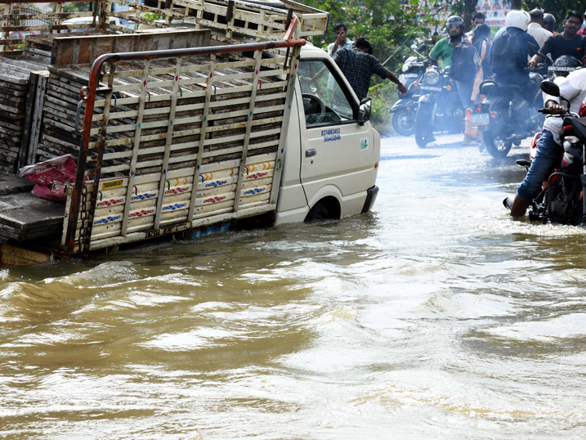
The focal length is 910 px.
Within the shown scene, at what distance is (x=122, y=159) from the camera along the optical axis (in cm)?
595

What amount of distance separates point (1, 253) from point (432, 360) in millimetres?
3205

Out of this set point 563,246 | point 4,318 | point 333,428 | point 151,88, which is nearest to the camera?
point 333,428

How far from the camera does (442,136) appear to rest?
16.3 metres

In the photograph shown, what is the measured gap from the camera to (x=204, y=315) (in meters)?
5.30

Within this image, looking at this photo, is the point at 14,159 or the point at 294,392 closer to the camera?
the point at 294,392

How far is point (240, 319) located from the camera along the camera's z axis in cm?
522

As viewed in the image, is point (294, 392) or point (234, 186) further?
point (234, 186)

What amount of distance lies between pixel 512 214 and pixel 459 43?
20.5ft

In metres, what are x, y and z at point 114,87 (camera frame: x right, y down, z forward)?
(-1.13, -0.83, 5.71)

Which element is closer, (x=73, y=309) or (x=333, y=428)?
(x=333, y=428)

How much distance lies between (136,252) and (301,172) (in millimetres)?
1662

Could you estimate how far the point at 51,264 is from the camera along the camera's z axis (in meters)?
6.14

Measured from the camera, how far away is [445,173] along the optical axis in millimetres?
11868

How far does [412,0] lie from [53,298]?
16663mm

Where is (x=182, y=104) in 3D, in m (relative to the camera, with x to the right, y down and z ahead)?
(-0.77, -0.81, 6.32)

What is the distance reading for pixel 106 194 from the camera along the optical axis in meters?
5.91

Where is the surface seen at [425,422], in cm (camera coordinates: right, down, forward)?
(51, 79, 359)

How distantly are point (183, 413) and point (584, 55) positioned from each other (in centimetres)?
1242

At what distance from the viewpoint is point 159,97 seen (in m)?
6.07

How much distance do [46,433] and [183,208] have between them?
3.32 metres

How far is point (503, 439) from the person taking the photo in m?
3.42

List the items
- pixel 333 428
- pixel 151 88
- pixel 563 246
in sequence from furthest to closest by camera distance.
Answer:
pixel 563 246 > pixel 151 88 > pixel 333 428
